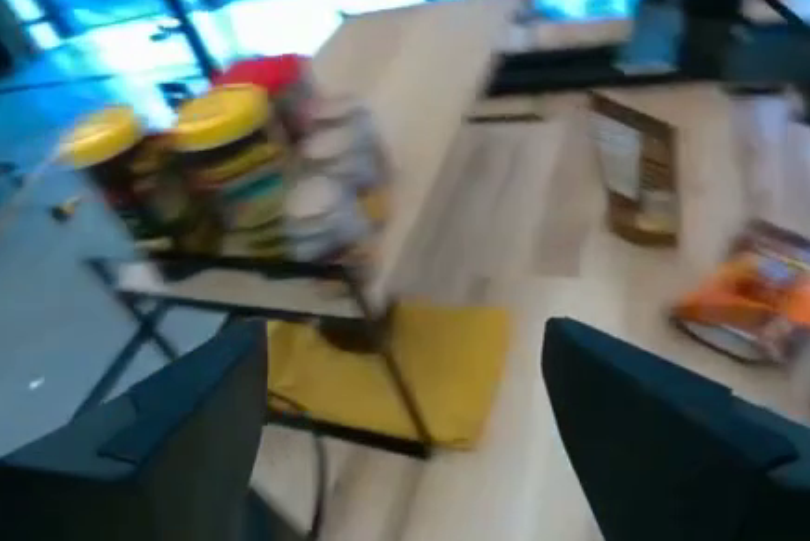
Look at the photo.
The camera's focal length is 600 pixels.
(1) The yellow cloth @ 450,341 is on the left or the right of the end effector?
A. right
B. left
Solution: A
(2) How far away is the orange foil packet from the hand's fingertips?
A. 39.2 centimeters
B. 13.4 centimeters
C. 27.4 centimeters
D. 19.2 centimeters
Solution: A
(3) How far must the jaws travel forward to reach the level of the yellow cloth @ 450,341?
A. 31.3 centimeters
B. 17.0 centimeters
C. 9.2 centimeters
Solution: A
